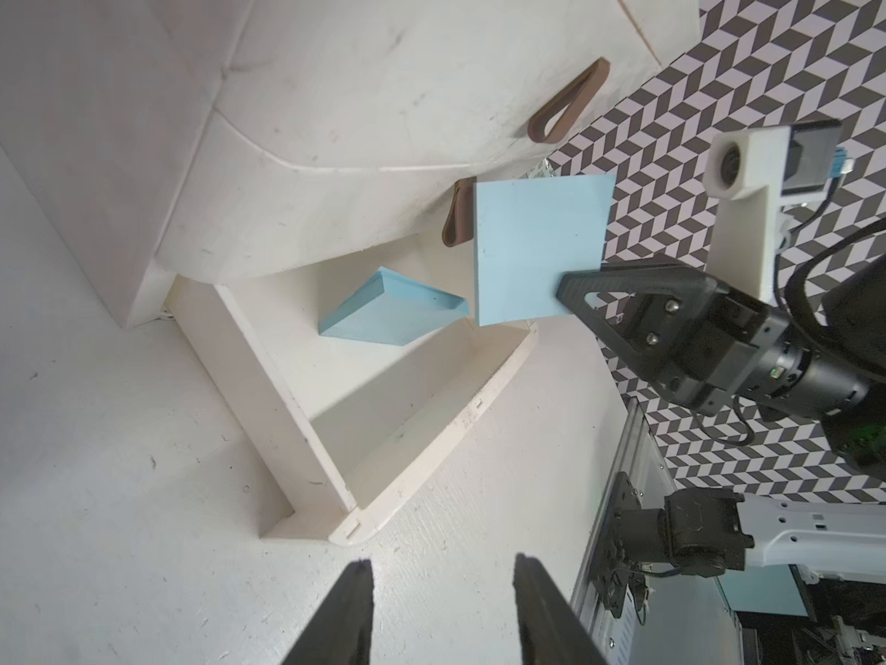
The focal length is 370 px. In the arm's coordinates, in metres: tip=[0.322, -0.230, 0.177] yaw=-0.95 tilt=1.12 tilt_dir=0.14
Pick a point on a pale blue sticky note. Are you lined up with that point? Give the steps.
Pale blue sticky note: at (539, 218)
Where the gripper would land if it went straight down: (227, 561)
Gap right in the picture ≈ 0.083 m
Gap up in the picture ≈ 0.168 m
Picture right, in the arm's axes = (cos(yaw), sin(yaw)) = (cos(-0.95), sin(-0.95)) = (0.582, -0.813)
Picture up, in the arm's axes = (-sin(yaw), cos(yaw)) = (0.813, 0.582)
Move = gap right × picture right + gap up × picture up = 0.083 × (0.582, -0.813) + 0.168 × (0.813, 0.582) = (0.185, 0.030) m
New position = tip + move = (0.322, -0.230) + (0.185, 0.030) = (0.507, -0.200) m
Length of the move = √(0.185² + 0.030²) = 0.187 m
Lined up (within 0.02 m)? 0.187 ≥ 0.02, so no
